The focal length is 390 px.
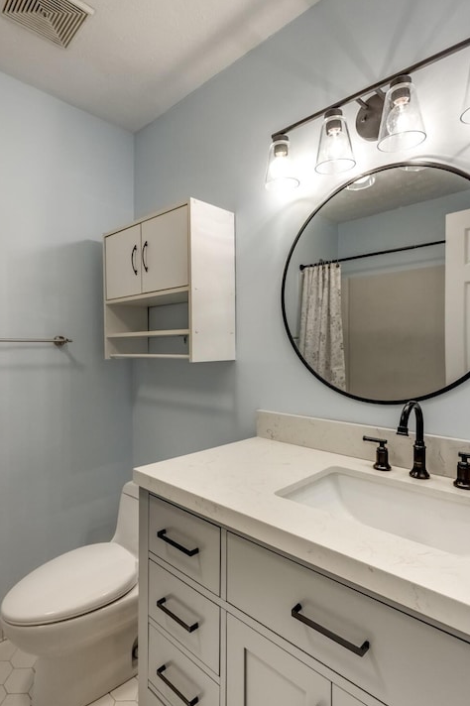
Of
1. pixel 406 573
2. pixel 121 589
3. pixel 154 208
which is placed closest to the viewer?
pixel 406 573

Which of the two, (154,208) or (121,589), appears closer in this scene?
(121,589)

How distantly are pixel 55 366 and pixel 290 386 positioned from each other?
1.16 metres

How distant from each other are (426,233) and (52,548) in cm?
204

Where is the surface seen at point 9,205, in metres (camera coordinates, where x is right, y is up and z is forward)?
(-0.99, 0.65, 1.74)

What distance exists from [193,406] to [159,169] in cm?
122

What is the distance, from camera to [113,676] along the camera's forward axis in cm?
143

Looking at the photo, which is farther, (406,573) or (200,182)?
(200,182)

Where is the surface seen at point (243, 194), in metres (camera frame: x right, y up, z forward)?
(0.03, 0.64, 1.60)

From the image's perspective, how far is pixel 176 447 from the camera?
75.8 inches

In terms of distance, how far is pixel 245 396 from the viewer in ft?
5.24

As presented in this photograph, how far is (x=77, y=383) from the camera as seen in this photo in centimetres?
198

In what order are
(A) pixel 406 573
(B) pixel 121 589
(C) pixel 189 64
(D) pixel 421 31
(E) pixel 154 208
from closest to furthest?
1. (A) pixel 406 573
2. (D) pixel 421 31
3. (B) pixel 121 589
4. (C) pixel 189 64
5. (E) pixel 154 208

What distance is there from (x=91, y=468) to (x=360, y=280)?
5.27 ft

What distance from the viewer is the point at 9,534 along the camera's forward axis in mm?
1729

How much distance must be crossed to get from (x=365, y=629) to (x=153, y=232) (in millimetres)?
1490

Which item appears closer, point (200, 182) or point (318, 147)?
point (318, 147)

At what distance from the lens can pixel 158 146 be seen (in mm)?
2032

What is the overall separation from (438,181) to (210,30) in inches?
42.0

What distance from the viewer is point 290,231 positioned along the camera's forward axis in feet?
4.74

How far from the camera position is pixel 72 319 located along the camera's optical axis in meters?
1.96

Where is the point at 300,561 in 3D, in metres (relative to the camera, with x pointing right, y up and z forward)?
(0.12, -0.39, 0.73)

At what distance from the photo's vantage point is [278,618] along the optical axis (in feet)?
2.50
